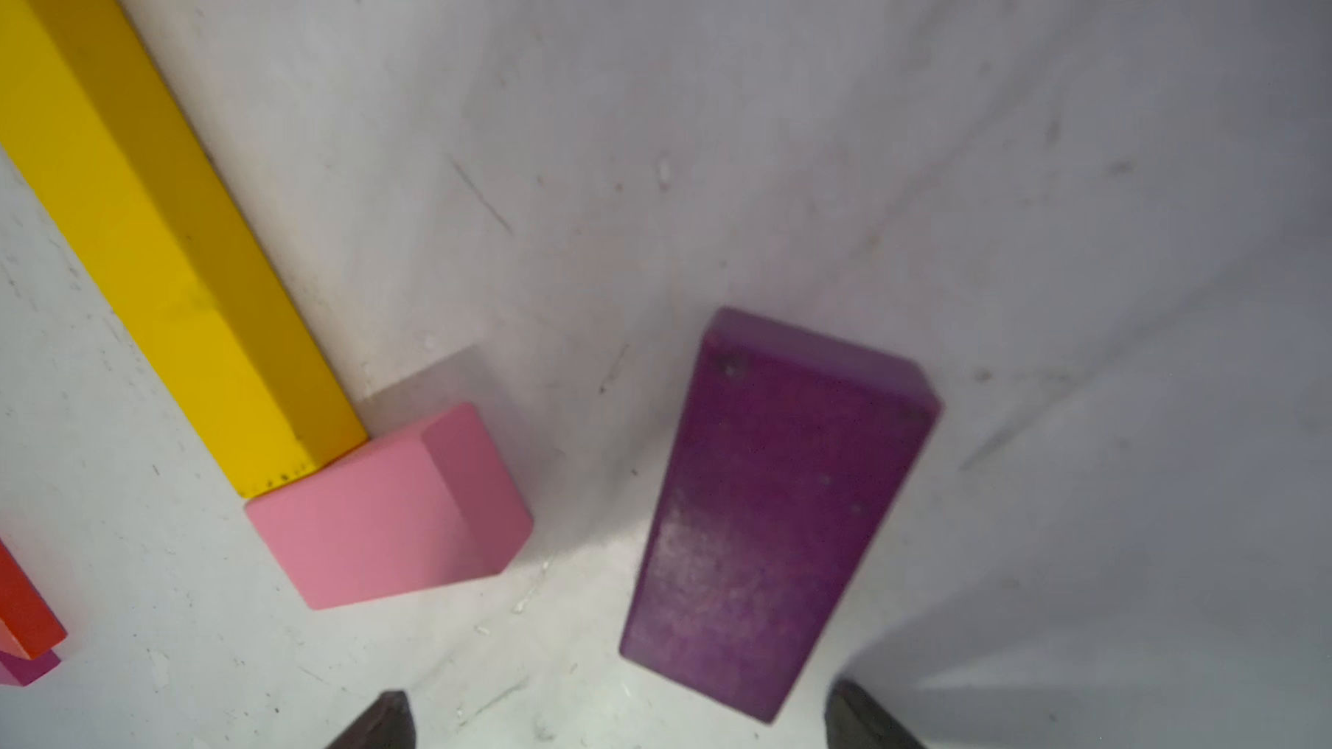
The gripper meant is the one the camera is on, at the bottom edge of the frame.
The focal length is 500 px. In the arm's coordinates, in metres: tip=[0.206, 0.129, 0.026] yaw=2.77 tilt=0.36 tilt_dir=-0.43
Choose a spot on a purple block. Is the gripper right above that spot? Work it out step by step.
Purple block: at (775, 512)
Spot straight below the gripper: (644, 650)
Error right in the image ≈ 0.022 m
Error up in the image ≈ 0.047 m
Image right, in the arm's axes = (cos(yaw), sin(yaw)) = (cos(2.77), sin(2.77)) = (-0.932, 0.363)
Image up, in the arm's axes = (-sin(yaw), cos(yaw)) = (-0.363, -0.932)
Move = error right · image right + error up · image up = 0.022 · (-0.932, 0.363) + 0.047 · (-0.363, -0.932) = (-0.038, -0.036) m
New position = tip + move = (0.206, 0.129) + (-0.038, -0.036) = (0.168, 0.093) m
Length of the move = √((-0.038)² + (-0.036)²) = 0.052 m
Lined up (within 0.02 m)? 0.052 ≥ 0.02, so no
